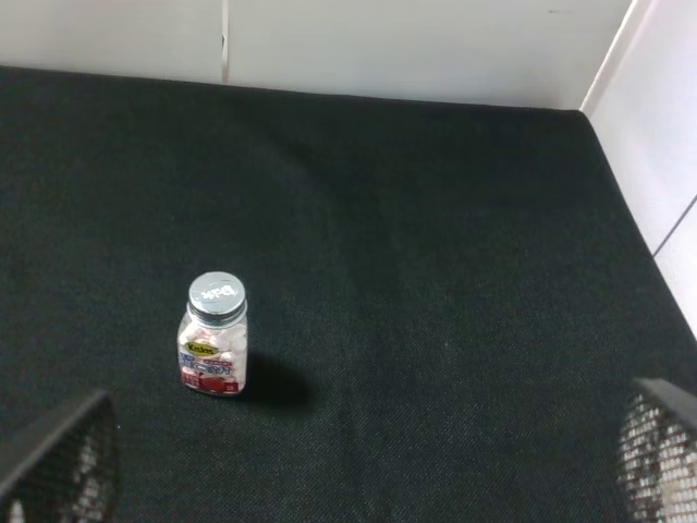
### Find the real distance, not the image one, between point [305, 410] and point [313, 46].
Looks like 0.377 m.

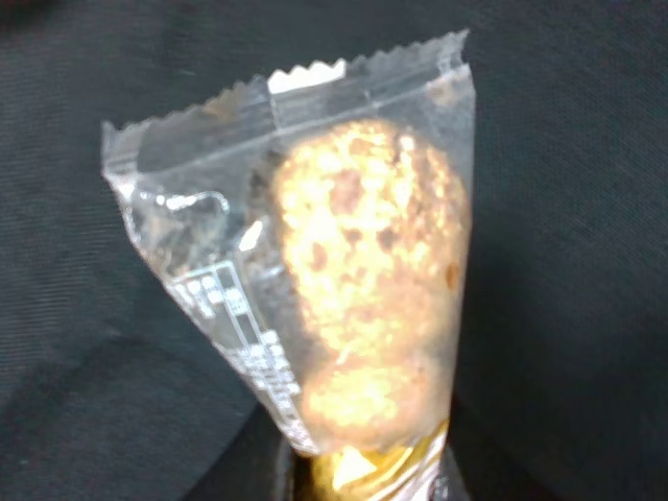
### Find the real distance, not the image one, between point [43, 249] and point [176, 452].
Looks like 0.102 m.

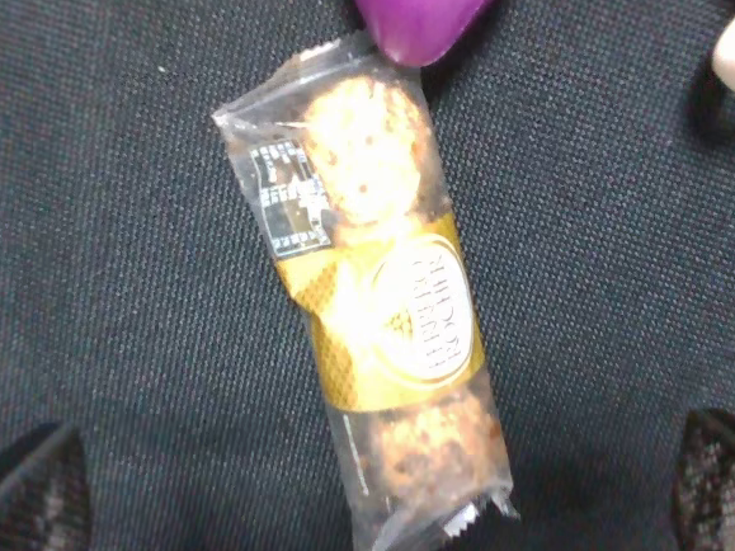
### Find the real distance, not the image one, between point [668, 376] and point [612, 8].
Looks like 0.103 m.

